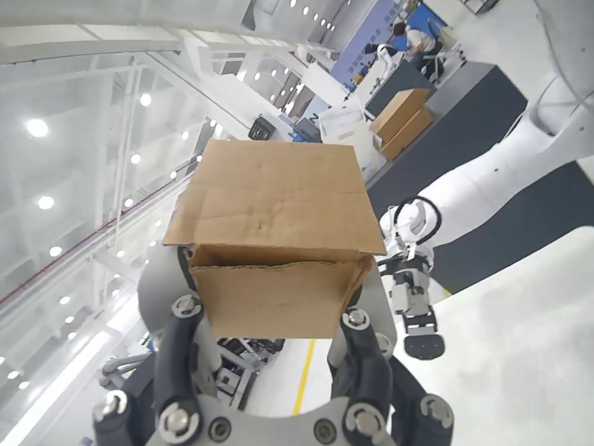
[request] With the camera as the reference point, is the cardboard at (279, 224) closer or farther than the brown carton at (420, 119)?
[reply] closer
[request] To get to the cardboard at (279, 224) in this view, which way must the brown carton at (420, 119) slide, left or right?
[reply] left
[request] Within the camera frame, is the cardboard at (279, 224) situated up or down from the brown carton at (420, 119)?
[reply] down
[request] Would a 3.8 centimeters gap between the fingers be too small for the cardboard at (279, 224)? True or false?
[reply] true
